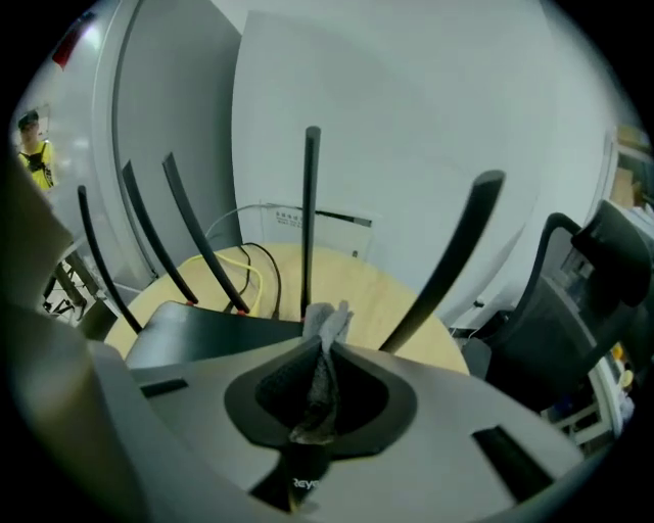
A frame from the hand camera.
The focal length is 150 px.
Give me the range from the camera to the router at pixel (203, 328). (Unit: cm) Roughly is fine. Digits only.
14

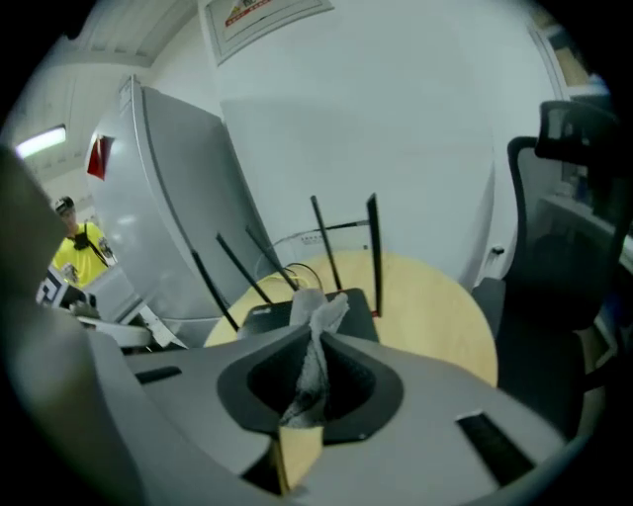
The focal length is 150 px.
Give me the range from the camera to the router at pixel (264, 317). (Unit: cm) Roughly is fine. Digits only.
28

